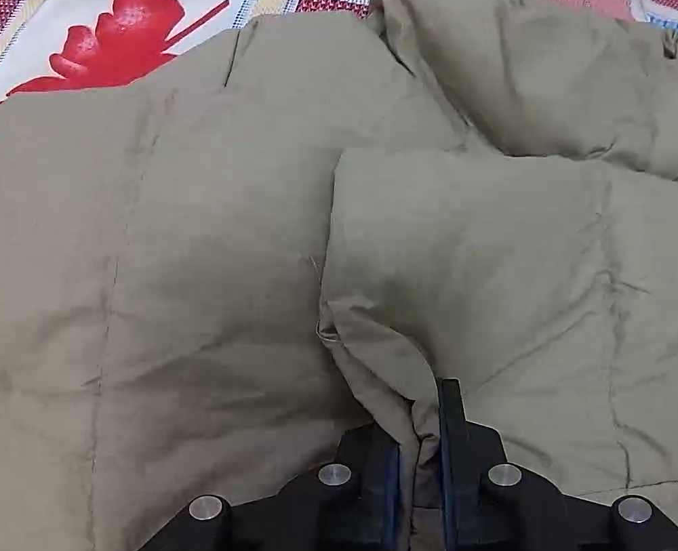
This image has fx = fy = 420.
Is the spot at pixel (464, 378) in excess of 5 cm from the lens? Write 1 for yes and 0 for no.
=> 1
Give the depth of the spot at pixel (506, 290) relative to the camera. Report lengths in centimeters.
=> 12.2
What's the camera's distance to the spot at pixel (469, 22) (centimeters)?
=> 14.4
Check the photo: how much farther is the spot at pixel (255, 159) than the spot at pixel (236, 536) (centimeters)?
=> 6.0
